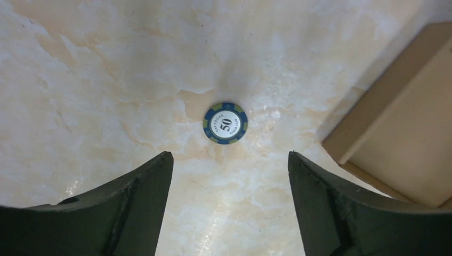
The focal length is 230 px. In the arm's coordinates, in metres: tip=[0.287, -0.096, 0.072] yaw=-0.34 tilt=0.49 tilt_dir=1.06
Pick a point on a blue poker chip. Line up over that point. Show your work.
Blue poker chip: pixel (226, 123)
Where the gripper would land: (223, 124)
Gap right in the picture: about 0.002 m
Gap up in the picture: about 0.001 m
Picture right, in the arm's axes = (cos(yaw), sin(yaw)) = (cos(-0.34), sin(-0.34)) = (0.943, -0.333)
Picture up, in the arm's axes = (-sin(yaw), cos(yaw)) = (0.333, 0.943)
Move = gap right * picture right + gap up * picture up = 0.002 * (0.943, -0.333) + 0.001 * (0.333, 0.943) = (0.002, 0.000) m
Target = tip + move = (0.287, -0.096) + (0.002, 0.000) = (0.289, -0.096) m
Distance to move = sqrt(0.002^2 + 0.000^2) = 0.002 m
Lined up already (within 0.02 m)? 0.002 < 0.02, so yes
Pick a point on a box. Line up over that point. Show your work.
Box: pixel (405, 138)
Where the gripper would land: (223, 124)
Gap right in the picture: about 0.186 m
Gap up in the picture: about -0.023 m
Picture right, in the arm's axes = (cos(yaw), sin(yaw)) = (cos(-0.34), sin(-0.34)) = (0.943, -0.333)
Picture up, in the arm's axes = (-sin(yaw), cos(yaw)) = (0.333, 0.943)
Move = gap right * picture right + gap up * picture up = 0.186 * (0.943, -0.333) + (-0.023) * (0.333, 0.943) = (0.168, -0.084) m
Target = tip + move = (0.287, -0.096) + (0.168, -0.084) = (0.455, -0.180) m
Distance to move = sqrt(0.168^2 + (-0.084)^2) = 0.188 m
Lined up already (within 0.02 m)? 0.188 >= 0.02, so no
